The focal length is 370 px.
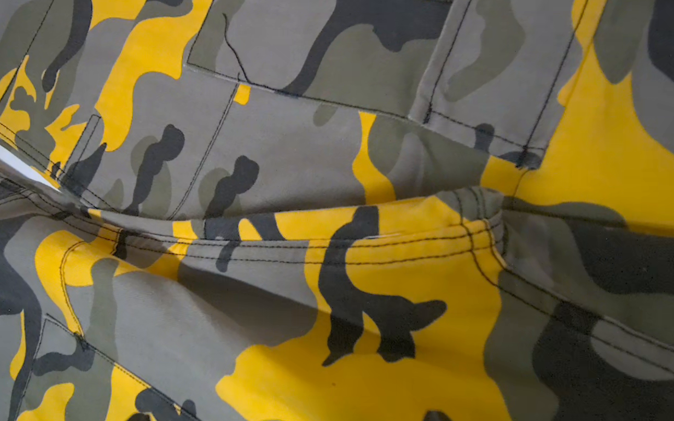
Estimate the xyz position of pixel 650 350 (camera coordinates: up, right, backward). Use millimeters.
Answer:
(-50, 115, -155)

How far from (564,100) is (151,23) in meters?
0.247

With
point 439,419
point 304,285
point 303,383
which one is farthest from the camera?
point 304,285

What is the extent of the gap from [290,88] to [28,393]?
238 millimetres

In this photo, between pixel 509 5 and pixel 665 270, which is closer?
pixel 665 270

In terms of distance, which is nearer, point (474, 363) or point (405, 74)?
point (474, 363)

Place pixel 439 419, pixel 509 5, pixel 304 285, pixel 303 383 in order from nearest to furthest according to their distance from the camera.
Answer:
pixel 439 419, pixel 303 383, pixel 304 285, pixel 509 5

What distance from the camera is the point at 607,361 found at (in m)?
0.157

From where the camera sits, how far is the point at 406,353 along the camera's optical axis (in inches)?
6.61

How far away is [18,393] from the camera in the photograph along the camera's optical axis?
0.660ft

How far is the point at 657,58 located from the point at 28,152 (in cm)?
36.9

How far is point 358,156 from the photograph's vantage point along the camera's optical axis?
0.646 ft

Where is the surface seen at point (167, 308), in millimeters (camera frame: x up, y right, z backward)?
(-43, -80, -162)

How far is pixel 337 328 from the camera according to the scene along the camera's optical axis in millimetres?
173

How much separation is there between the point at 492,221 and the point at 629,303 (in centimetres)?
5.8

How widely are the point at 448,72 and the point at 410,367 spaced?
0.135m

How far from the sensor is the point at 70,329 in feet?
0.630

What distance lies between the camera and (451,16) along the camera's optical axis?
204 millimetres

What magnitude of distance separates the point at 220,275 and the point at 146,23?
177 mm

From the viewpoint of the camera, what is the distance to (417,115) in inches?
7.76

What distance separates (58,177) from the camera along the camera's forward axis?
0.229 meters

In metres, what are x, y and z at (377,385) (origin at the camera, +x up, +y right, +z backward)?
(-0.069, 0.016, -0.157)

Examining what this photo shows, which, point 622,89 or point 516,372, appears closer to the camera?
point 516,372
